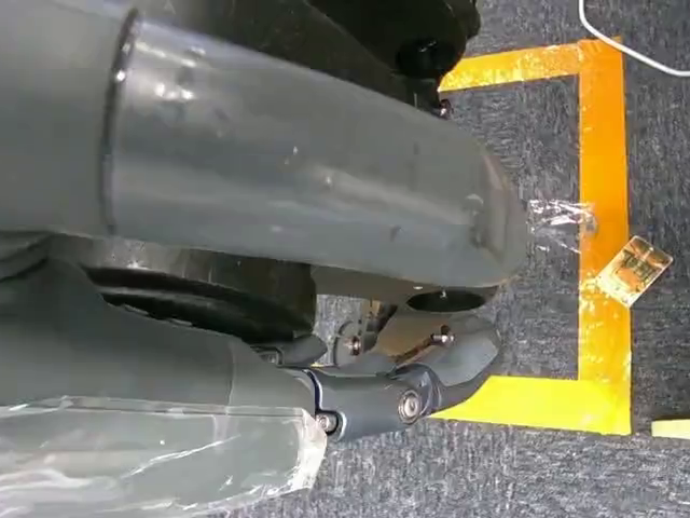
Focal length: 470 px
<question>Ranking the surface at (628,407) and the surface at (495,41) by distance from the camera, which comes out farther?</question>
<answer>The surface at (495,41)</answer>
<question>From this vantage point, how far off is the surface at (537,412)?</question>
<answer>61.5 cm</answer>
<question>Report the point-to-point distance between the surface at (495,41) and the surface at (628,407).</question>
<answer>62.7 cm</answer>
<question>What's the 3D distance the surface at (537,412) to the surface at (335,460)?</question>
<answer>29.9 cm</answer>
<question>Determine whether the surface at (423,436) is positioned at a distance of less than 90 cm from the camera. Return a boolean.</question>
<answer>True</answer>
<question>Determine whether the surface at (335,460) is located at a distance greater than 40 cm from the camera. Return a boolean.</question>
<answer>True</answer>
<question>Compute the depth of the surface at (652,342) in camera coordinates.</question>
<answer>58.6 cm</answer>
